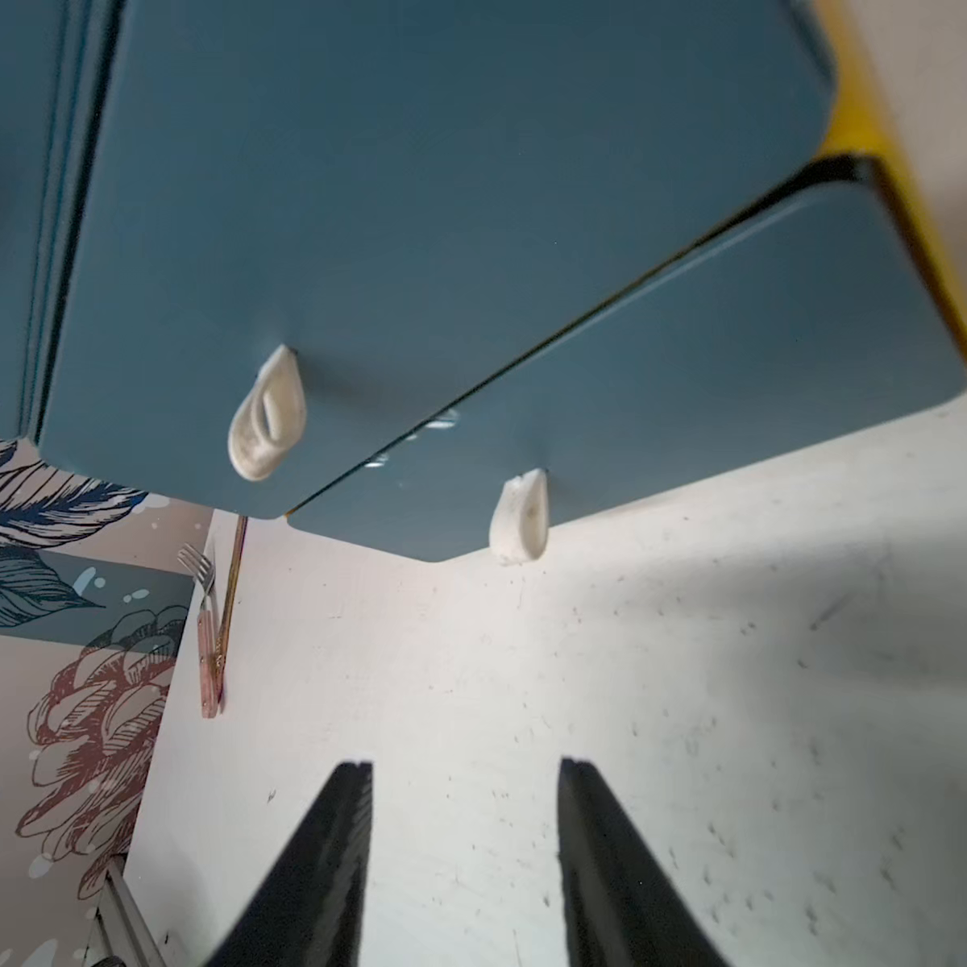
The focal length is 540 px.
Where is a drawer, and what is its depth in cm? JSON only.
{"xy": [785, 340], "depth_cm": 9.9}
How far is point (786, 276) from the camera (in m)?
0.086
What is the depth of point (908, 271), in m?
0.085
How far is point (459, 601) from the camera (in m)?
0.224
